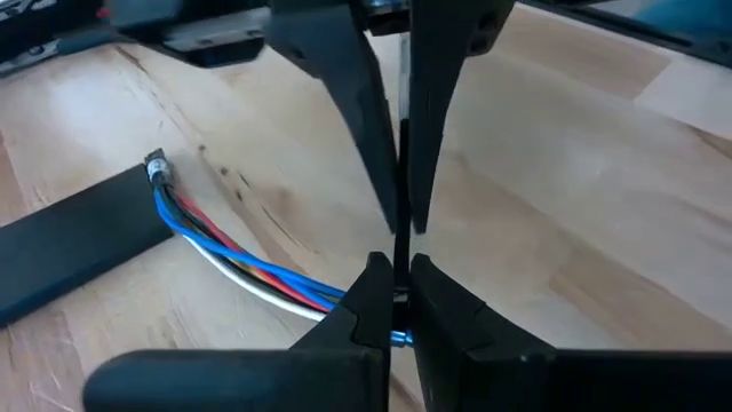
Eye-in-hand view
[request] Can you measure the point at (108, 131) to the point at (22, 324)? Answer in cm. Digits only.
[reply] 12.3
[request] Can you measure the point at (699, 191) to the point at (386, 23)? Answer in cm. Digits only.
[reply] 14.8
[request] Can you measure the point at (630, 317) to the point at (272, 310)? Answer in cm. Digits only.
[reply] 13.3
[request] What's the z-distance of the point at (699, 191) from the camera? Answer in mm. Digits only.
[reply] 154
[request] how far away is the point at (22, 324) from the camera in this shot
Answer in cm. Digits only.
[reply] 16.0
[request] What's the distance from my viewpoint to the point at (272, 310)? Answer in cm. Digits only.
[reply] 14.9
